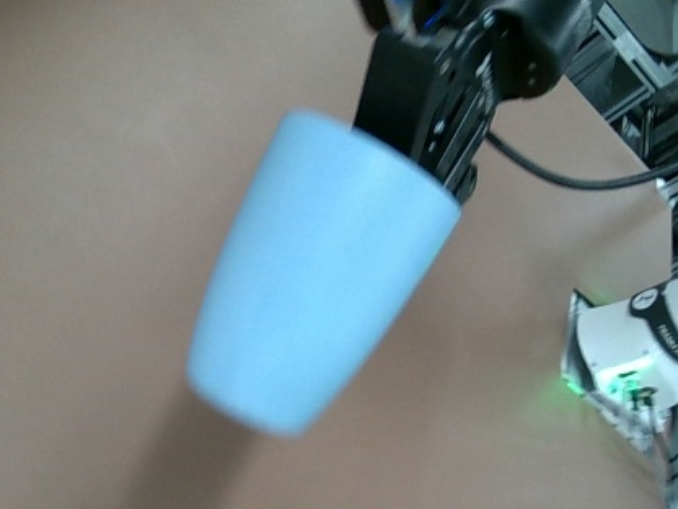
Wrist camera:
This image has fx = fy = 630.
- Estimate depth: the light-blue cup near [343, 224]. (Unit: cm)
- 26.6 cm or so.
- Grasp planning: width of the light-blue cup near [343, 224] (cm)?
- Maybe 8.4 cm.
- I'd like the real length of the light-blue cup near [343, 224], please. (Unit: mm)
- It's about 136 mm long.
